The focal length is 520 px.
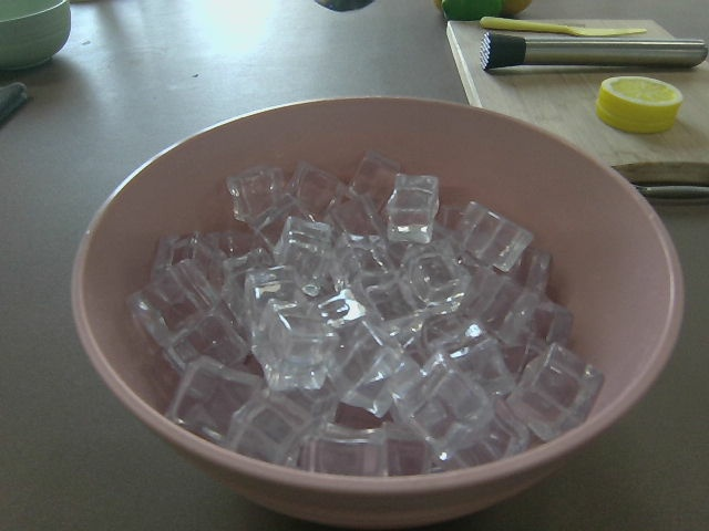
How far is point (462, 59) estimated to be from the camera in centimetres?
51.2

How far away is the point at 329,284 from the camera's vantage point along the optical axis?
0.773 feet

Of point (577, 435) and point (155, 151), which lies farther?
point (155, 151)

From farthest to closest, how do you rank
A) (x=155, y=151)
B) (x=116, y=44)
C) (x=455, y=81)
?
(x=116, y=44), (x=455, y=81), (x=155, y=151)

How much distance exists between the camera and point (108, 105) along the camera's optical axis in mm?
483

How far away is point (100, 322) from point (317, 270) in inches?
3.88

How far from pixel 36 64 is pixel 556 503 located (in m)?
0.634

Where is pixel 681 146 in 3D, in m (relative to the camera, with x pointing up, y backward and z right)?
(0.089, -0.373, 0.238)

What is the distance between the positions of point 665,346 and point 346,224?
0.497 ft

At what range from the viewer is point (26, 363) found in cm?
25.8

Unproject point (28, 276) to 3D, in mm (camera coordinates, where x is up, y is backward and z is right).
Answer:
(-4, -308, -196)

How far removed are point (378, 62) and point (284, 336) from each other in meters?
0.434

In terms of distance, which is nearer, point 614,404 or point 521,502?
point 614,404

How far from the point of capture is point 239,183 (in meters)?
0.238

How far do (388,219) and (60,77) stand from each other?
46.2cm

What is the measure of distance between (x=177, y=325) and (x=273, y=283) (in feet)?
0.139

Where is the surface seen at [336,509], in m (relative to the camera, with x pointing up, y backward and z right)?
(-0.061, -0.130, -0.005)

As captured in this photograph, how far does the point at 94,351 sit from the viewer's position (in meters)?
0.139

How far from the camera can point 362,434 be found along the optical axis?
0.163 m

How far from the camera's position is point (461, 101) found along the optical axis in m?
0.476

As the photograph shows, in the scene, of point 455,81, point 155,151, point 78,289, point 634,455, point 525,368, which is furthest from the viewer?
point 455,81

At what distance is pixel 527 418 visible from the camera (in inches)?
6.58

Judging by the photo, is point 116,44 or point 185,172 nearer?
point 185,172
